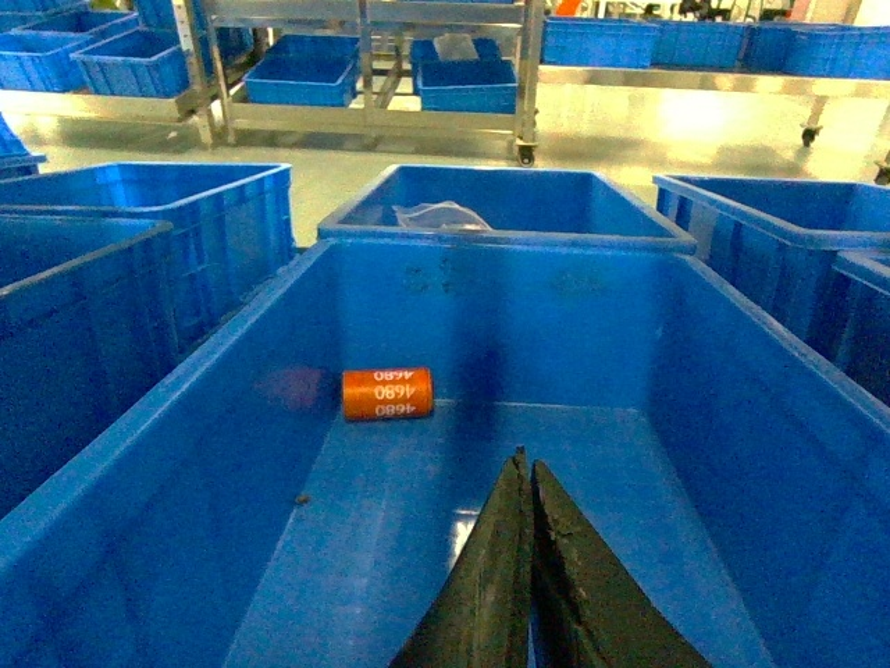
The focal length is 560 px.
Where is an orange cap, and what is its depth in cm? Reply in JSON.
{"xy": [388, 391], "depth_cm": 49.6}
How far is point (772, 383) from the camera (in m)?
0.316
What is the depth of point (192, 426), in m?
0.248
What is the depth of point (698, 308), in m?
0.431
